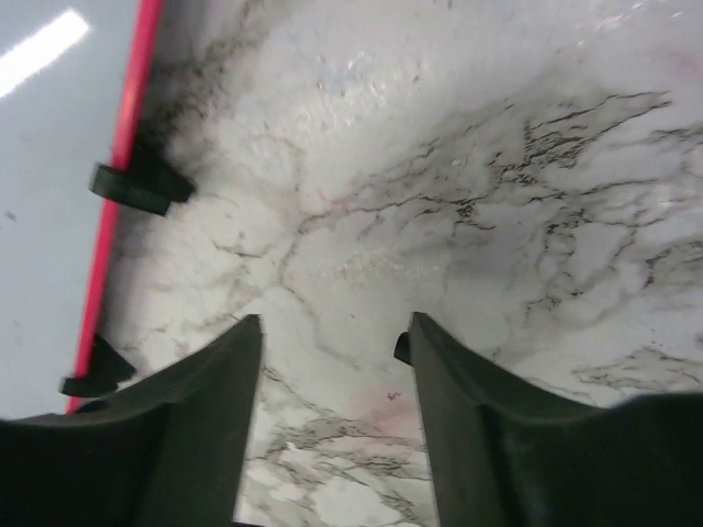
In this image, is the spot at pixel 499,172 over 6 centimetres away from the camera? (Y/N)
Y
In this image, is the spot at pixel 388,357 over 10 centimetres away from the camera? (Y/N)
Y
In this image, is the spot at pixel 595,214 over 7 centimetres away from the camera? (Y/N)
Y
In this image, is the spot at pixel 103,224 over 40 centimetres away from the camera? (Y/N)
N
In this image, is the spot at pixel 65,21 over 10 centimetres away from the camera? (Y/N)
Y
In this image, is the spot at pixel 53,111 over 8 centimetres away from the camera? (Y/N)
Y
